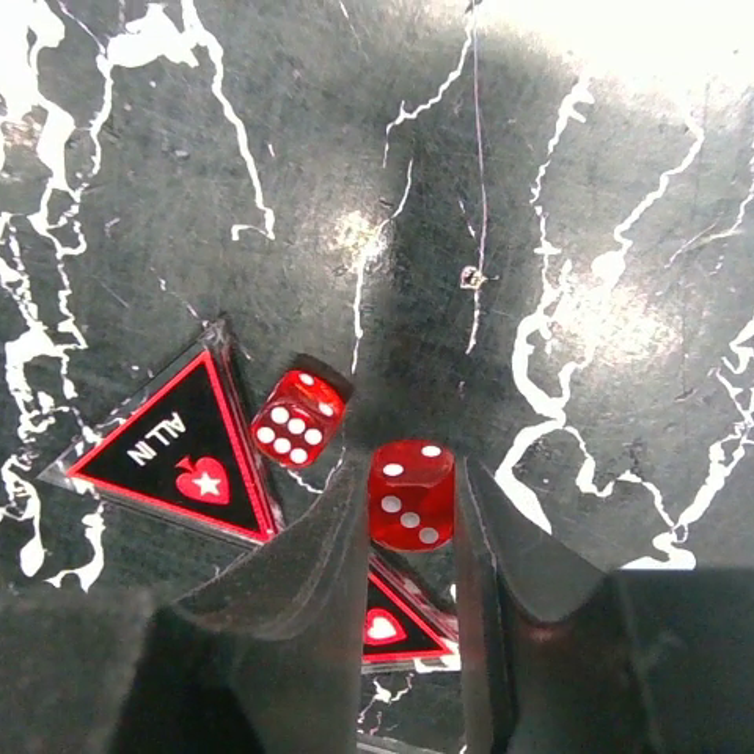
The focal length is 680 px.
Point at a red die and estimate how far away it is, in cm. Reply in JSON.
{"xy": [409, 487], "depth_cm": 14.2}
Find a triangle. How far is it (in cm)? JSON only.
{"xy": [173, 464], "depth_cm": 18.2}
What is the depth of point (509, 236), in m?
0.158
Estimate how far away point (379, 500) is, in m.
0.143
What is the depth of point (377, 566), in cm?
19.3
